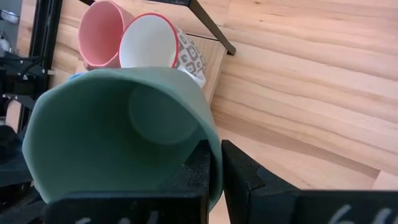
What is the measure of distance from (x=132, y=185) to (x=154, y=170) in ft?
0.07

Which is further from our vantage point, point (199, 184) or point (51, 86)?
point (51, 86)

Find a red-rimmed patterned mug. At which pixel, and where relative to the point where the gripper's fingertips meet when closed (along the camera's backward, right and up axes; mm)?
(165, 46), offset (-125, -48, 97)

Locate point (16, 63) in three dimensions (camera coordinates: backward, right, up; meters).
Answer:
(-0.522, -0.477, 0.131)

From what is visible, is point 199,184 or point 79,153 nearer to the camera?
point 199,184

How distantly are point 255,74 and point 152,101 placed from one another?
0.722ft

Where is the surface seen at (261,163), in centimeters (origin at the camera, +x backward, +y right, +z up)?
(-32.8, 10.4, -8.1)

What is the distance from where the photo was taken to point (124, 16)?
255 millimetres

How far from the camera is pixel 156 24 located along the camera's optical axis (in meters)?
0.23

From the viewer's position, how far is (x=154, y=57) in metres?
0.25

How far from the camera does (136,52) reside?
0.25 meters

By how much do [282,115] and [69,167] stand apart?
28.8 centimetres

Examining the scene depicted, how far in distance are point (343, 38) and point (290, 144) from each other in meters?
0.17

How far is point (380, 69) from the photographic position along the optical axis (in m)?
0.26

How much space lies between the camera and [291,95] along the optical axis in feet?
1.01

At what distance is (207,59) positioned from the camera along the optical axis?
311 mm

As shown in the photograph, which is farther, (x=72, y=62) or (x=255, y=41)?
(x=72, y=62)

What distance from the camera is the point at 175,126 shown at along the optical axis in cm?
16.1
